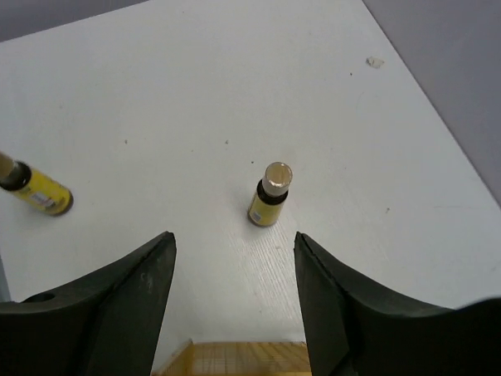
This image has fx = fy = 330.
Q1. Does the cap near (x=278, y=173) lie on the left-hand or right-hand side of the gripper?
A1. right

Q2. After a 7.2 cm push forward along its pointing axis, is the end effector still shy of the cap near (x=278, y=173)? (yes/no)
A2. yes

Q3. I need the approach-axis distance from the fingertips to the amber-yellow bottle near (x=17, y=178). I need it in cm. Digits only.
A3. 16.0

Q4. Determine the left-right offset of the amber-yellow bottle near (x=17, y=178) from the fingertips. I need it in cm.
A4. left: 24.7

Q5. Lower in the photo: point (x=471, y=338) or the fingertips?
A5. point (x=471, y=338)

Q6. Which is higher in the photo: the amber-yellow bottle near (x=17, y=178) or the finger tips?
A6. the amber-yellow bottle near (x=17, y=178)

